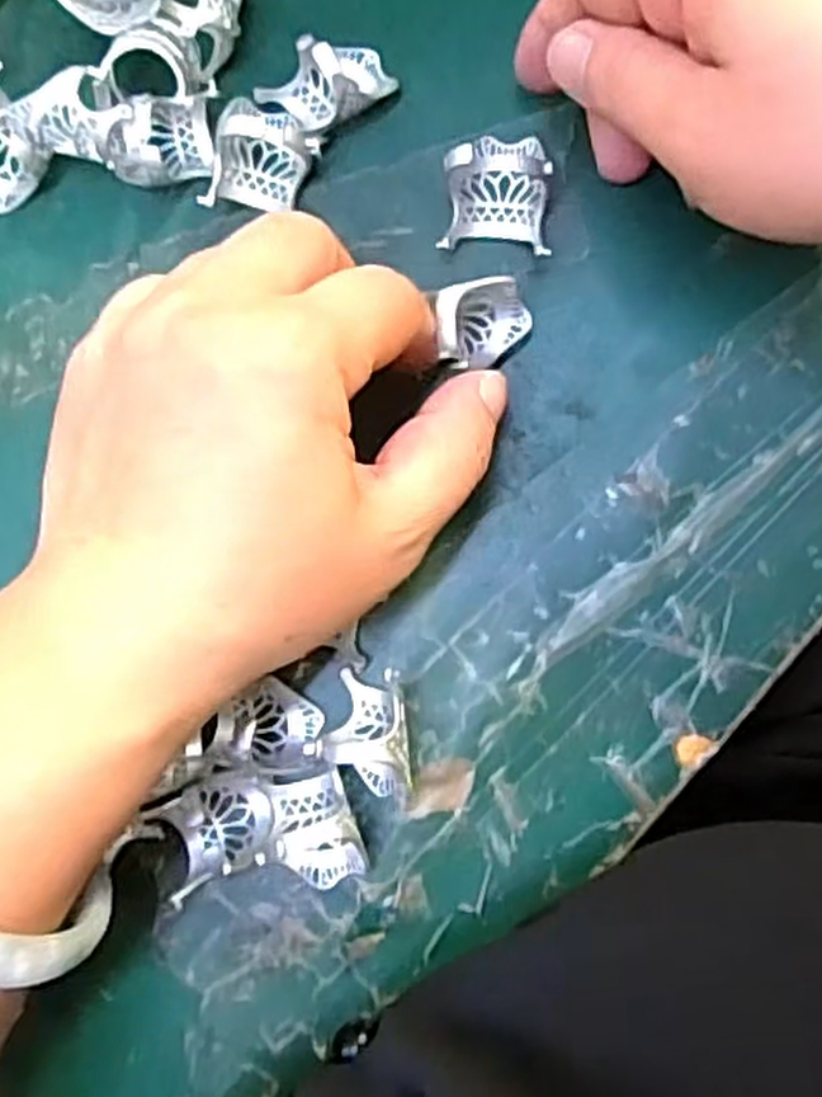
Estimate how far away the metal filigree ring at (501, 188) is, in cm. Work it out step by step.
Edge pixels: (535, 137), (536, 256)
True size ≈ 3.2 cm
Size in pixels = sqrt((536 - 535)^2 + (256 - 137)^2) = 119 px
Focal length ≈ 960 px
Distance from the camera = focal length * true size / size in pixels = 960 * 3.2 / 119 = 25.8 cm
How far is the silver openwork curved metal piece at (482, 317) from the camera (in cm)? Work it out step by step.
Edge pixels: (435, 323), (533, 323)
True size ≈ 2.5 cm
Size in pixels = 533 - 435 = 98 px
Distance from the camera = focal length * true size / size in pixels = 960 * 2.5 / 98 = 24.5 cm
